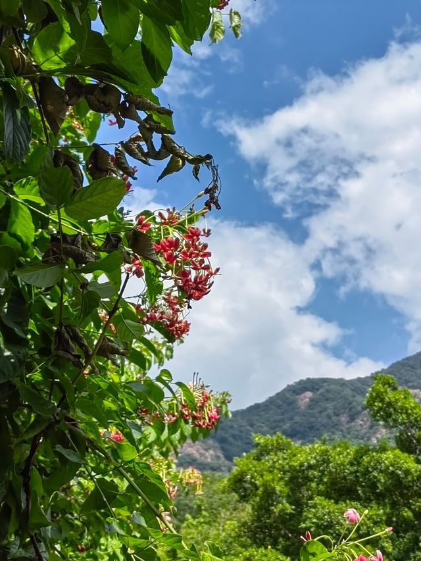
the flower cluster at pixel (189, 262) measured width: 0.064 metres
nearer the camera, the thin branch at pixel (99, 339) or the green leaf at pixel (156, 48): the green leaf
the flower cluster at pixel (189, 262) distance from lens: 1.302 metres
